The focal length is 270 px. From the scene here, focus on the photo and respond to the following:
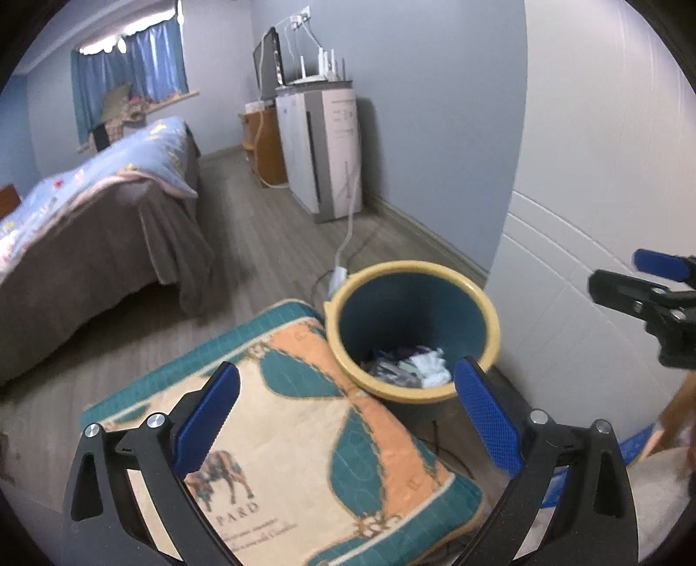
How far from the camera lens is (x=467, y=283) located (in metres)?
0.416

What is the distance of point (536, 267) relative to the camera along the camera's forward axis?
389 millimetres

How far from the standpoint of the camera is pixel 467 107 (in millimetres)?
529

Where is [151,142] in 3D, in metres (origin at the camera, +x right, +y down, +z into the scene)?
(-0.728, -0.535, 0.677)

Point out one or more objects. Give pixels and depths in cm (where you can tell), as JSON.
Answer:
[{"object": "bed", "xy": [87, 218]}, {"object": "white appliance", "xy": [322, 148], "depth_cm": 92.7}]

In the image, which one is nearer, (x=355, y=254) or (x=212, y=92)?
(x=355, y=254)

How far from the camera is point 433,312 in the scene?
501mm

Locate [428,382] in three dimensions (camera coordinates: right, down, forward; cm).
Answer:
(14.9, 17.6, 46.6)

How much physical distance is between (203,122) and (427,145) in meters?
2.817

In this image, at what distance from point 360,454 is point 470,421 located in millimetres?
349

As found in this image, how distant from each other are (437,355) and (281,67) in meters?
1.480

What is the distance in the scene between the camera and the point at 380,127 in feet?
2.934

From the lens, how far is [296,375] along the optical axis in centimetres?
35.1

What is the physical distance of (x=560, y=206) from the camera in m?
0.303

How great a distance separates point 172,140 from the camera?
0.907 metres

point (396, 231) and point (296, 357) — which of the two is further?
point (396, 231)

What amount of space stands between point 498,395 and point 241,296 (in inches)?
33.43
